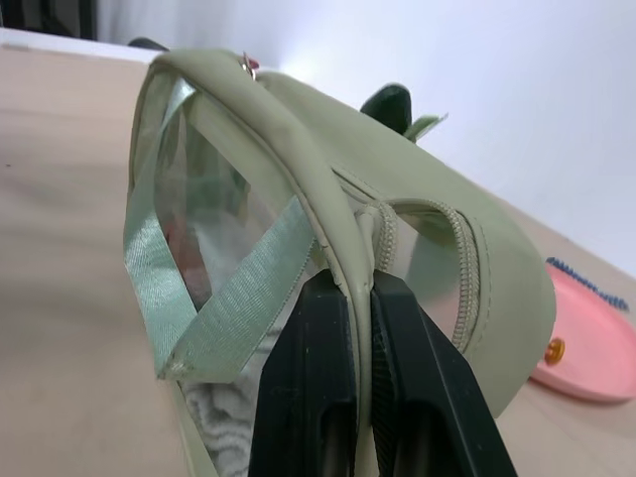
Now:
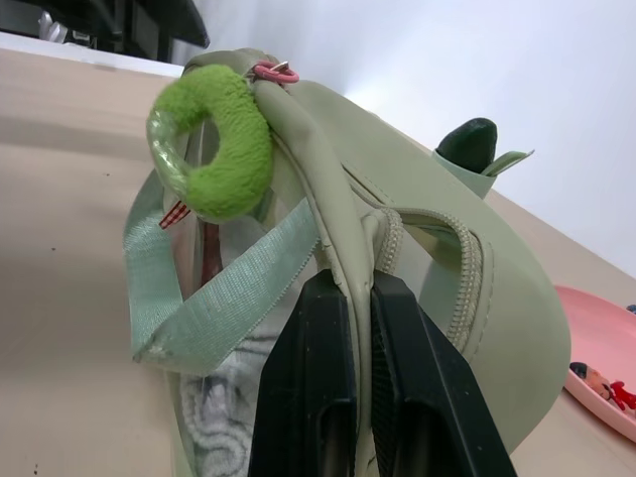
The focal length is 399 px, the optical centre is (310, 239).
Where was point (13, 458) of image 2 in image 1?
out of view
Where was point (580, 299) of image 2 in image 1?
hidden
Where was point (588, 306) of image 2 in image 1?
hidden
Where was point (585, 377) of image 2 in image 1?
hidden
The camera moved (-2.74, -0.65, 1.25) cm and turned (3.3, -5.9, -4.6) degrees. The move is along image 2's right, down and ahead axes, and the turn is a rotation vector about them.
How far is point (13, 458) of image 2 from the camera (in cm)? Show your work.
Match in image 1: out of view, so can't triangulate
Depth by eye: about 16.2 cm
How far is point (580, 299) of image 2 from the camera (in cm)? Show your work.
Match in image 1: hidden, so can't triangulate
Depth by eye: about 42.4 cm
